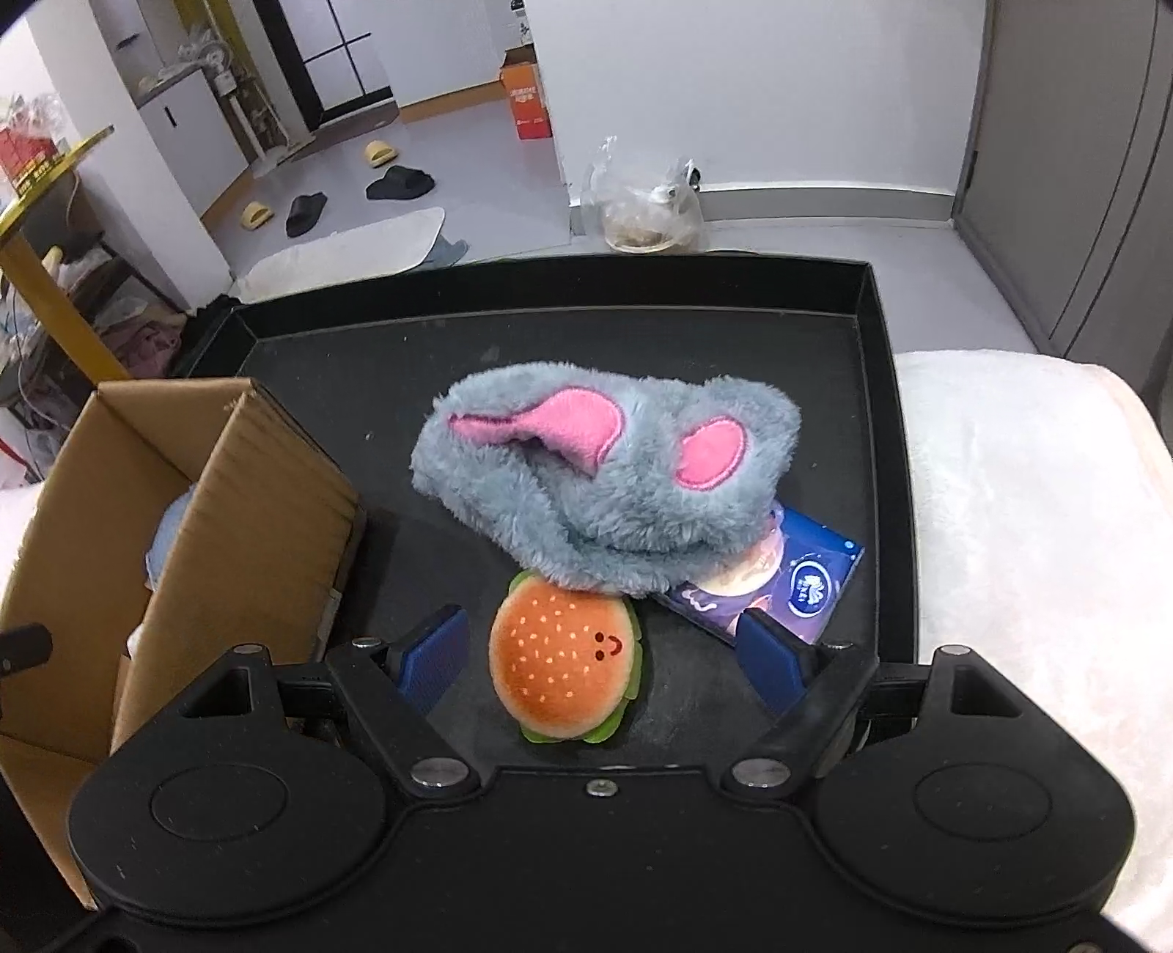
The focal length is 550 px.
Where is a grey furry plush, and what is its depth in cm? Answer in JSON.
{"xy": [621, 527], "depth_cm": 15.0}
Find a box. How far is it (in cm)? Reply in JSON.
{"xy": [519, 71], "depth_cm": 125.1}
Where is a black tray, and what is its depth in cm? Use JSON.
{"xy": [360, 358], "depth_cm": 29.4}
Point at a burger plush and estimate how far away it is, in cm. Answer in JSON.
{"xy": [564, 653], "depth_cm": 16.2}
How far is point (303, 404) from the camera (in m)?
0.286
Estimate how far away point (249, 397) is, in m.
0.153
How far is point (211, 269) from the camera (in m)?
1.234
